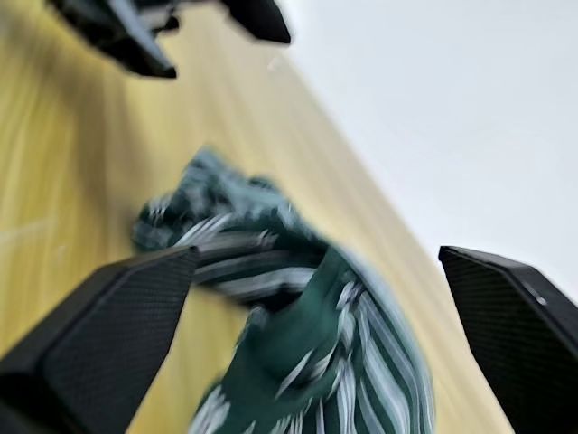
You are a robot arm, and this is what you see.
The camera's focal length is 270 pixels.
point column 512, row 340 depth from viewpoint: 6.2 centimeters
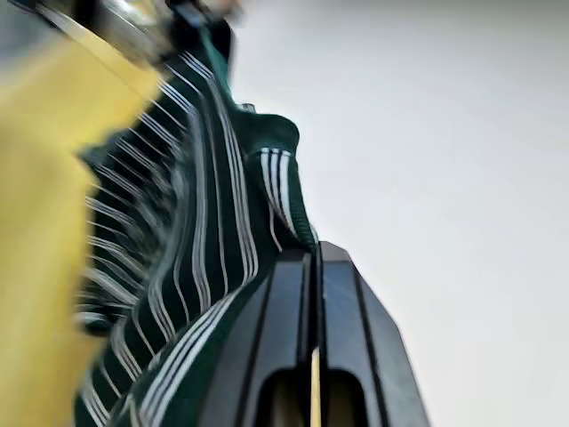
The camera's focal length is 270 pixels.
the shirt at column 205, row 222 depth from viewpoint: 19.9 centimeters
